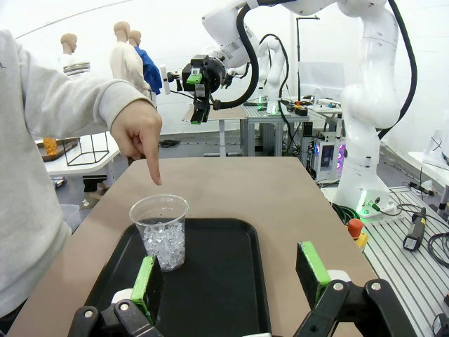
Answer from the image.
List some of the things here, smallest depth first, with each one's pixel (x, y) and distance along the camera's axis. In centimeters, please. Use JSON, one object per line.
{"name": "black tray", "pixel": [219, 290], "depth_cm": 36.2}
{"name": "clear plastic cup", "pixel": [159, 220], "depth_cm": 41.5}
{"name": "black wire rack", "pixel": [96, 155], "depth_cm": 93.4}
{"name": "black tray", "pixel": [70, 143], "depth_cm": 108.8}
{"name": "mannequin", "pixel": [125, 64], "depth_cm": 184.3}
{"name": "blue jacket", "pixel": [151, 73], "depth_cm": 230.3}
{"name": "mannequin", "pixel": [151, 74], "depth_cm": 230.7}
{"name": "mannequin", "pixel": [95, 187], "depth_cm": 234.6}

